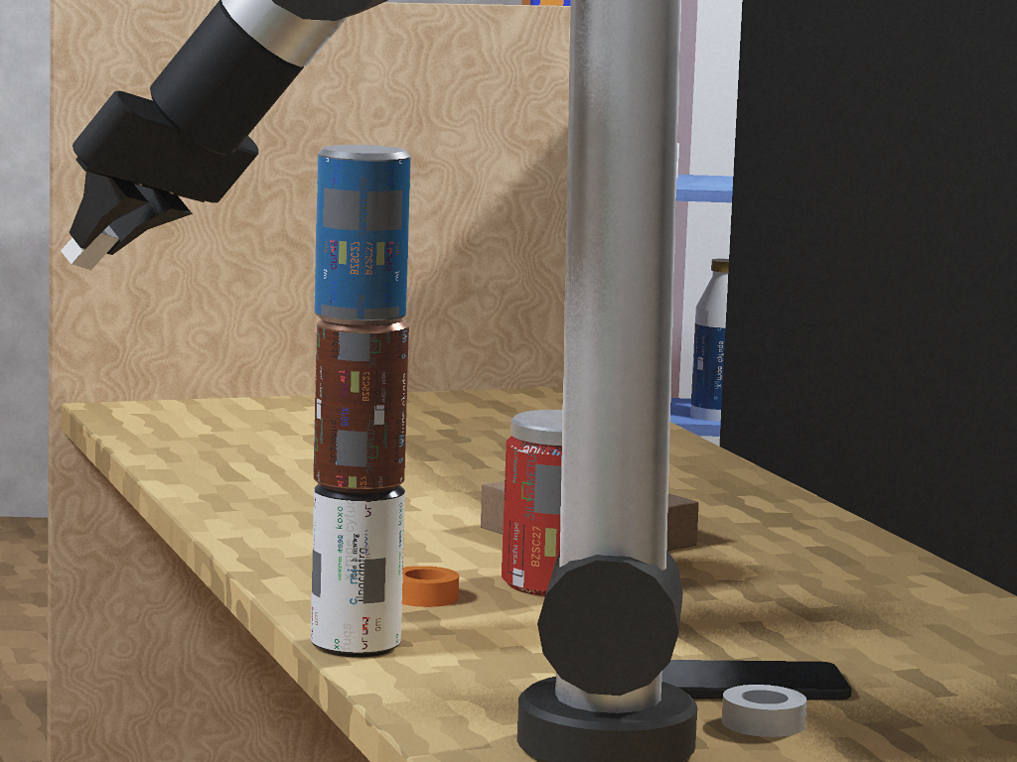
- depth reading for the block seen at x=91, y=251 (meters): 1.74
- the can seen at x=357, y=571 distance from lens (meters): 1.94
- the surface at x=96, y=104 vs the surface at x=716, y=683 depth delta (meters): 0.89
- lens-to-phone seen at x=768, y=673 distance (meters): 1.93
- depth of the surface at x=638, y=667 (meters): 1.71
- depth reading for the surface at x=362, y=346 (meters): 1.91
